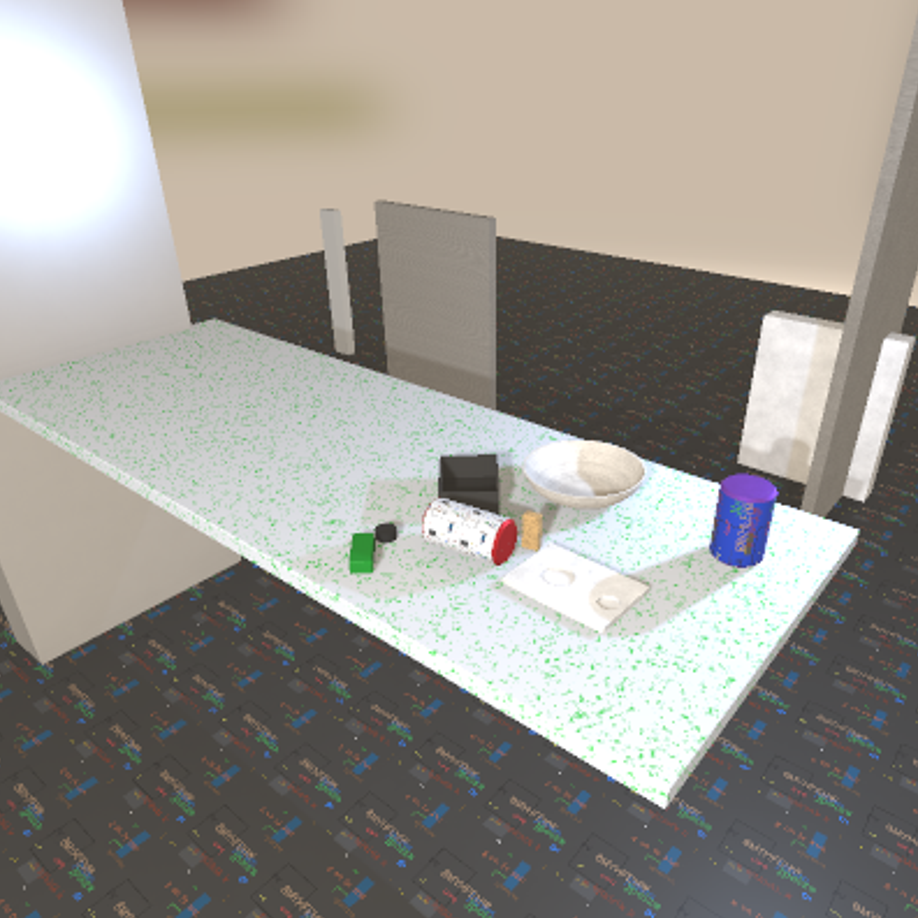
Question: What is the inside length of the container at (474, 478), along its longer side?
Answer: ~11.7 cm

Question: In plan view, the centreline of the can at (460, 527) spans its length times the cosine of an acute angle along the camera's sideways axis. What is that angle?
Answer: ~33 deg

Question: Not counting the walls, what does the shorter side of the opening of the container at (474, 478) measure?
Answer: ~8.8 cm

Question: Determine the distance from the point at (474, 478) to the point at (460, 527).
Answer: ~23.6 cm

